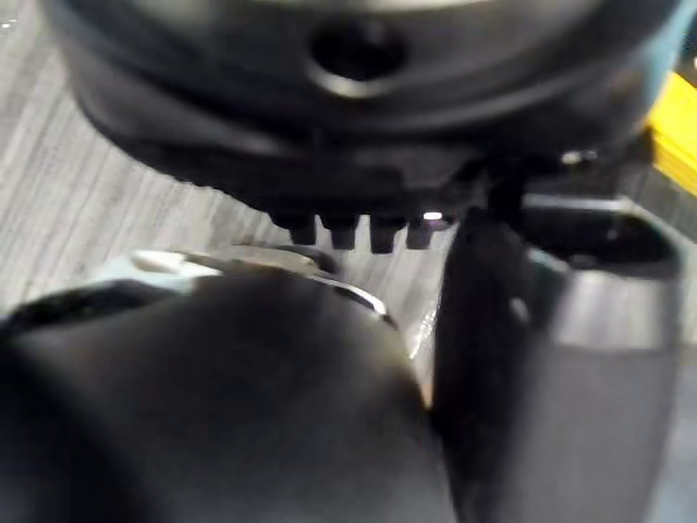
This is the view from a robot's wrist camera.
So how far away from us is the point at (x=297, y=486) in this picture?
45 mm
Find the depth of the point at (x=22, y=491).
36 mm
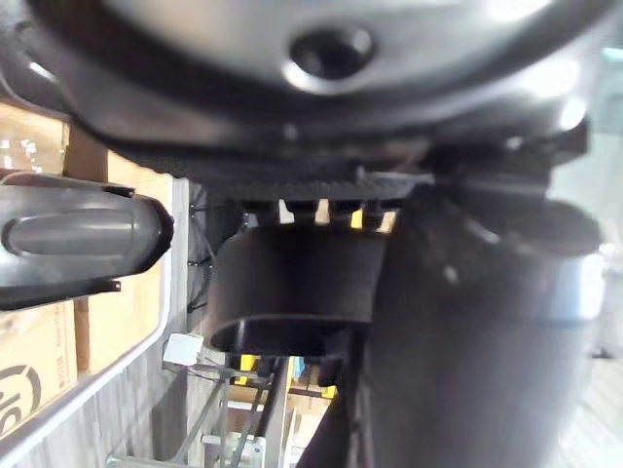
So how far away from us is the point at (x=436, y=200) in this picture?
53 mm
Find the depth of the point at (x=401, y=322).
60 mm
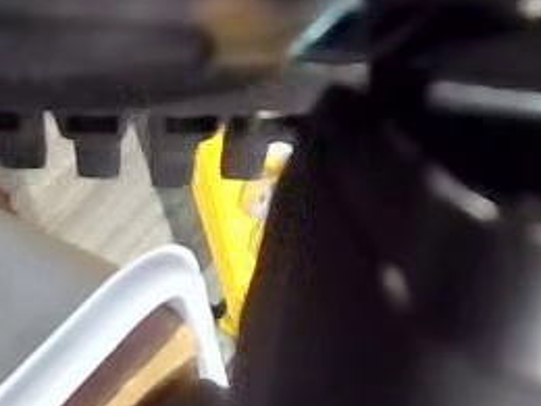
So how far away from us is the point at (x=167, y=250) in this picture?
374 mm
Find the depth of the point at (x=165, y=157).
121 mm
